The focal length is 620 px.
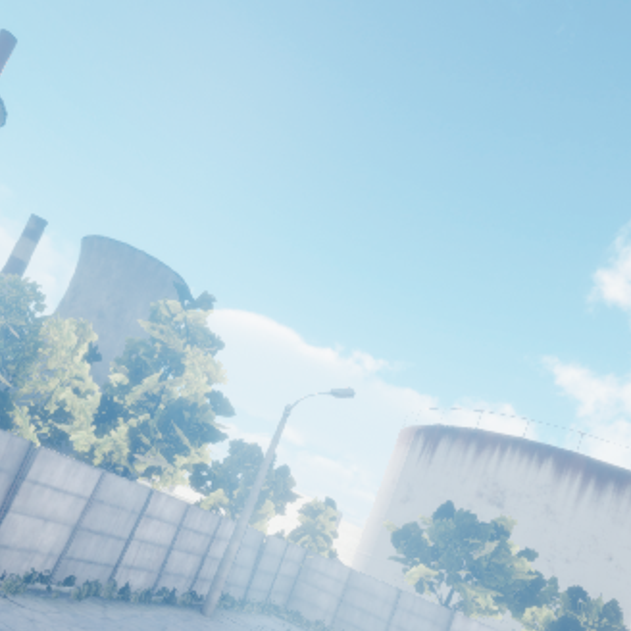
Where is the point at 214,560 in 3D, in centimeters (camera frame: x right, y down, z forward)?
(-446, 1078, 2522)

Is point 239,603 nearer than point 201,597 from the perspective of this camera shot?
No

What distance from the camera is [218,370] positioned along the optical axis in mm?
24252

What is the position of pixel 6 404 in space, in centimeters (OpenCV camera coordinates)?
(-973, 285, 1803)

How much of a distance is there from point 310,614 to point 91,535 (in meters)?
20.0

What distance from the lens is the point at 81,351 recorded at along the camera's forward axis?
78.1 ft

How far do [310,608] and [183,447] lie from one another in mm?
17623

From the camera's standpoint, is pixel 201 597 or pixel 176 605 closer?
pixel 176 605

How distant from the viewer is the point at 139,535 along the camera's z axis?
65.5ft

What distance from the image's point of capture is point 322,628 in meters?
31.1

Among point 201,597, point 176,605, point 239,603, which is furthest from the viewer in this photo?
point 239,603

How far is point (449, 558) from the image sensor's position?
111ft

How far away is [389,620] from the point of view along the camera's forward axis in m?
32.0

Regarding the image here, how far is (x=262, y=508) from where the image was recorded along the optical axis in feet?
115

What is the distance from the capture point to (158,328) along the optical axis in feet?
81.3

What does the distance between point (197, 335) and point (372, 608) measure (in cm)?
1904

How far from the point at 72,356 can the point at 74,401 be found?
182cm

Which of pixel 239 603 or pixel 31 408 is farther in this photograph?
pixel 239 603

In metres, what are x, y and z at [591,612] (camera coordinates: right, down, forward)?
(15.44, 17.11, 35.04)

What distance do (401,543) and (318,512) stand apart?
526 centimetres

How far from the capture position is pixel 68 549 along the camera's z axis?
54.9 feet

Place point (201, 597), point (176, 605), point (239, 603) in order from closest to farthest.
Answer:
point (176, 605), point (201, 597), point (239, 603)

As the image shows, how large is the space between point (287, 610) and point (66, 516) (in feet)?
67.8
